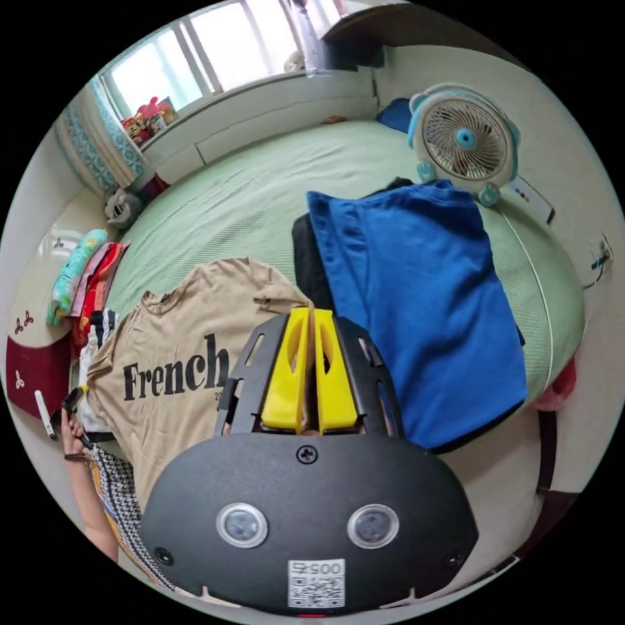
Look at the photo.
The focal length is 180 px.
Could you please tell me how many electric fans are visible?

There is one electric fan visible.

Which one's further back, the green bed at <260, 189> or the surface at <405, 211>?

green bed at <260, 189>

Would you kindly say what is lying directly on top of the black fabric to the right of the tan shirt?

A folded blue garment is lying on top of the black fabric.

At what distance from the camera does the surface at <185, 340> appear (m)? Digits only.

0.29

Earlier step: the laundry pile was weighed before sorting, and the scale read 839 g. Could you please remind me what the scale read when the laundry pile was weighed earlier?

The scale read 839 g.

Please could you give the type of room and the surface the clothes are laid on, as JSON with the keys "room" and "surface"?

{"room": "bedroom", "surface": "bed with a light green cover"}

Find the depth of the surface at <240, 269>. I need it in m. Digits only.

0.32

Say the depth of the t-shirt at <176, 338>. I need it in m. Digits only.

0.30

